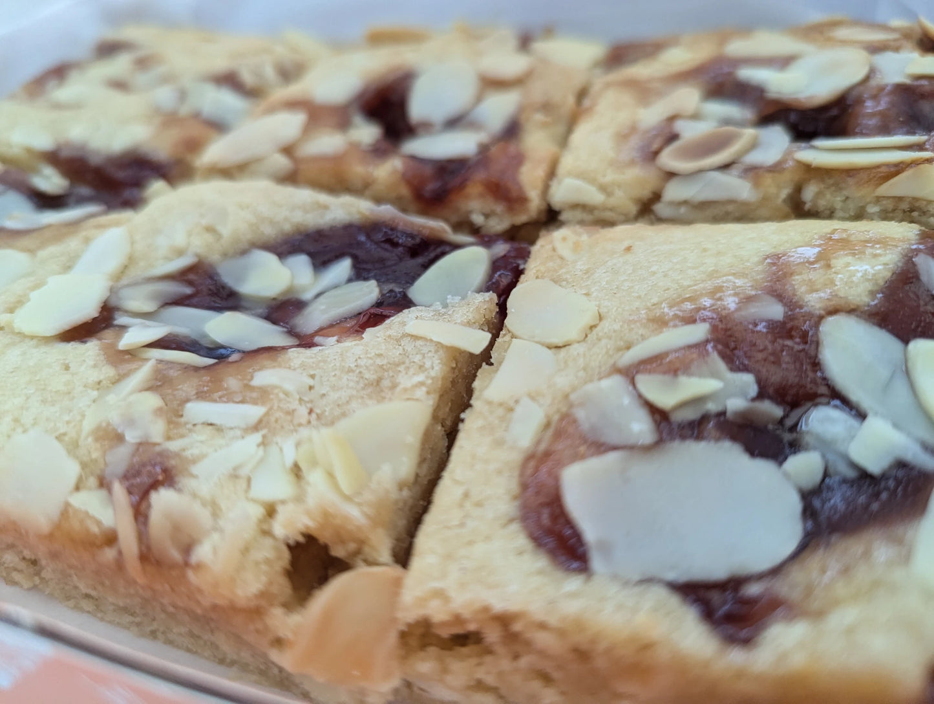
Question: To grasp the browned almond slice near <351, 631>, what opening width is needed? Tell me briefly.
Answer: 9 millimeters

Question: The sliced almond near <682, 512>: how wide? Tell me briefly.
Answer: Just about 11 millimeters.

Question: How long is it, the sliced almond near <682, 512>? Answer in a sentence.
Answer: It's about 20 millimeters long.

Question: Estimate how far the browned almond slice near <351, 631> lies from the sliced almond near <682, 512> in the physical scene. Answer in a sentence.
Answer: It comes to 30 millimeters.

Question: What depth would a depth sensor at the camera report for the browned almond slice near <351, 631>? Answer in a sentence.
Answer: I'd say 96 millimeters.

